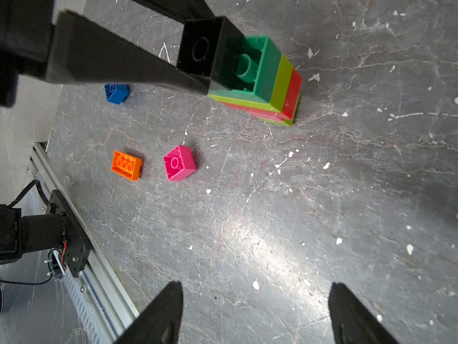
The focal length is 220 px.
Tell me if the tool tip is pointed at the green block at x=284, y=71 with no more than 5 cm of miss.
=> No
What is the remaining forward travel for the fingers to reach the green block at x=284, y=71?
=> 0.109 m
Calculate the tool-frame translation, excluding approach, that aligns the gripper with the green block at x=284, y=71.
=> 0.016 m to the right, then 0.073 m up
